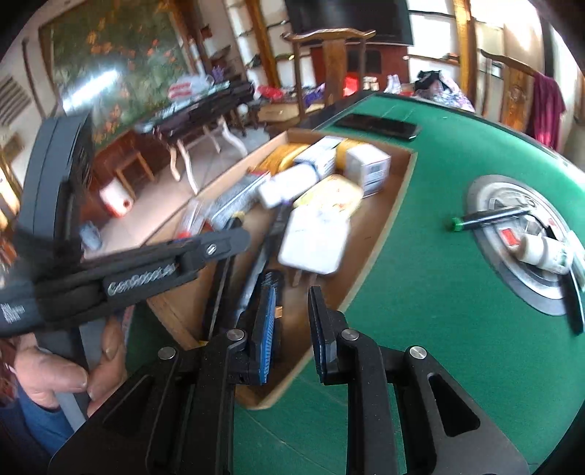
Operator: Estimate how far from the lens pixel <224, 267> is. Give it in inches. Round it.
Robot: 8 inches.
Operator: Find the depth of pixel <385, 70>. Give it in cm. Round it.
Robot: 155 centimeters.
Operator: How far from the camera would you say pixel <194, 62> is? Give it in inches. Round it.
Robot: 87 inches.
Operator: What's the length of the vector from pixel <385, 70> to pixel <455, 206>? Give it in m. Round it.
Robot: 2.17 meters.
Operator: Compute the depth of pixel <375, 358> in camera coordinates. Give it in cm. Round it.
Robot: 7 centimeters.
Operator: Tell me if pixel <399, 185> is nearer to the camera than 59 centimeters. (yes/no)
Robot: Yes.
